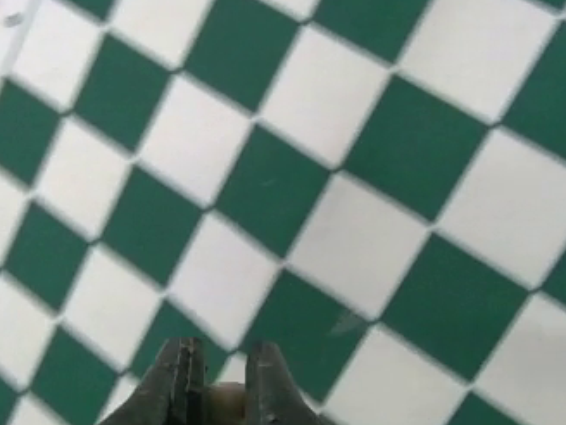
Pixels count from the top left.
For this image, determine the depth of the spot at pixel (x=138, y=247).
286 millimetres
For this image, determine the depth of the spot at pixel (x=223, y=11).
273 millimetres
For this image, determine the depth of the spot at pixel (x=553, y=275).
230 millimetres
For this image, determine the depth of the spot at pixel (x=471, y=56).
239 millimetres
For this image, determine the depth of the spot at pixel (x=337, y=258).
256 millimetres
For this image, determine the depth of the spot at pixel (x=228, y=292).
272 millimetres
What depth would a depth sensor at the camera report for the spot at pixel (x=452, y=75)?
241 millimetres
